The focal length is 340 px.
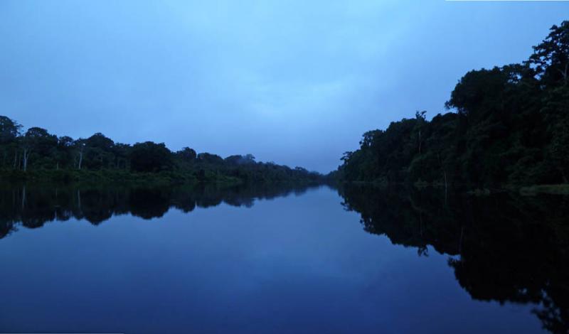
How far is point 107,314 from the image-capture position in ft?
13.9

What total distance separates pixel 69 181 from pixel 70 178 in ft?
8.02

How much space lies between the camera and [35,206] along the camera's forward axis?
605 inches

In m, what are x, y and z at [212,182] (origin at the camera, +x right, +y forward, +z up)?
(-14.73, 69.38, -3.27)

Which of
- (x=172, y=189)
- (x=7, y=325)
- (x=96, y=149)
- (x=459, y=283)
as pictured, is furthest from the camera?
(x=96, y=149)

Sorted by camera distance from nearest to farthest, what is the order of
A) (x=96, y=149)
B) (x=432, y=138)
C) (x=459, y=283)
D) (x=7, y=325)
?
(x=7, y=325) < (x=459, y=283) < (x=432, y=138) < (x=96, y=149)

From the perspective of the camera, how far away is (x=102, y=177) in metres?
50.2

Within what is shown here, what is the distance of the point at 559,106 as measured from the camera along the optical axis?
2189 centimetres

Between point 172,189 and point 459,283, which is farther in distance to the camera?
point 172,189

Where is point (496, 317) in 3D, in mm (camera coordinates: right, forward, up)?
(2644, 4234, -1874)

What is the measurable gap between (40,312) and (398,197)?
2528 centimetres

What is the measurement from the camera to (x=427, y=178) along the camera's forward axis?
4928cm

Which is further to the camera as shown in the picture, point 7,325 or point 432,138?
point 432,138

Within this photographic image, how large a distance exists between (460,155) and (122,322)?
38.6 m

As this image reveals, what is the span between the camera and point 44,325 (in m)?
3.95

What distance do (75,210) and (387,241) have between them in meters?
12.8

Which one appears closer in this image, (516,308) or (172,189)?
(516,308)

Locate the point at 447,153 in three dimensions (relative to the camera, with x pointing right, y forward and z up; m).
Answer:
(19.55, 40.72, 1.66)

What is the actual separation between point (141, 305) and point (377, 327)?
304 centimetres

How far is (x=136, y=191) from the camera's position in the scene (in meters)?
30.0

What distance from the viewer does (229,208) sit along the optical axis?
17.7 metres

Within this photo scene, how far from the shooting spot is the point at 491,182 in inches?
1177

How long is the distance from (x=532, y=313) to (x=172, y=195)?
24.9 metres
